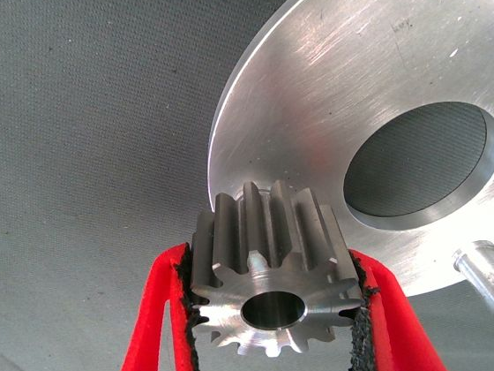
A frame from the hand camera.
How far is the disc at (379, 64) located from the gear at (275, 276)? Roughly 0.060 metres in a straight line.
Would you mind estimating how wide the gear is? 0.037 metres, roughly.
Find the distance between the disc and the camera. Depth: 0.089 metres.
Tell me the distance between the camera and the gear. It's roughly 0.076 metres from the lens.
